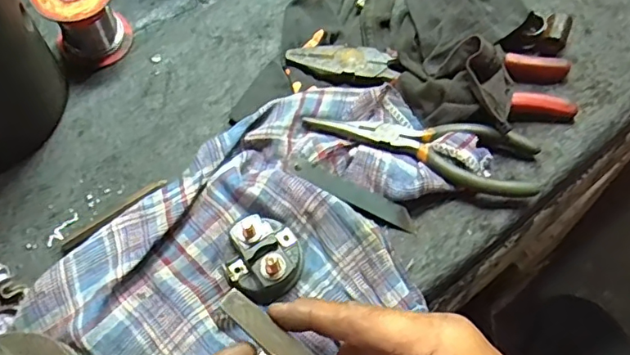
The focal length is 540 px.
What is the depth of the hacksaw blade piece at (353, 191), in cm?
34.6
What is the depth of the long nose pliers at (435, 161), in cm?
35.6
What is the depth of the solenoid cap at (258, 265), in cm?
31.6
